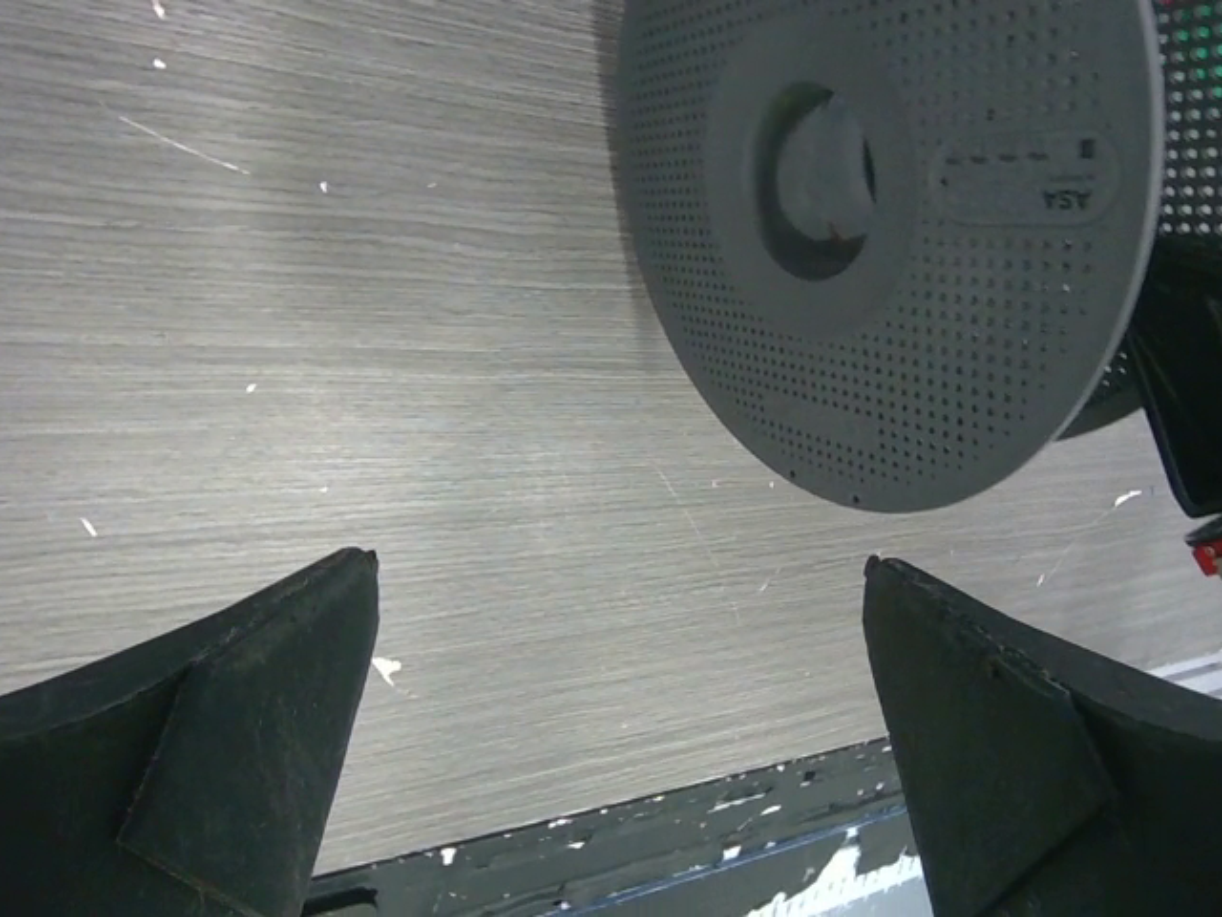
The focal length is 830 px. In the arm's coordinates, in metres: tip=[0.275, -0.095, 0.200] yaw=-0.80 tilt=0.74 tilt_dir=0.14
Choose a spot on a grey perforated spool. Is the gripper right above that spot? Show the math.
Grey perforated spool: at (892, 352)
Going straight down, the gripper lands at: (387, 379)
Offset right in the image ~ 0.111 m
Offset up in the image ~ 0.022 m
Image right, in the arm's axes = (cos(yaw), sin(yaw)) = (cos(-0.80), sin(-0.80)) = (0.697, -0.717)
Image up, in the arm's axes = (-sin(yaw), cos(yaw)) = (0.717, 0.697)
Move = offset right * image right + offset up * image up = 0.111 * (0.697, -0.717) + 0.022 * (0.717, 0.697) = (0.093, -0.064) m
Target = tip + move = (0.275, -0.095) + (0.093, -0.064) = (0.368, -0.159) m
Distance to move = sqrt(0.093**2 + (-0.064)**2) = 0.113 m
Lined up (within 0.02 m)? 0.113 >= 0.02, so no
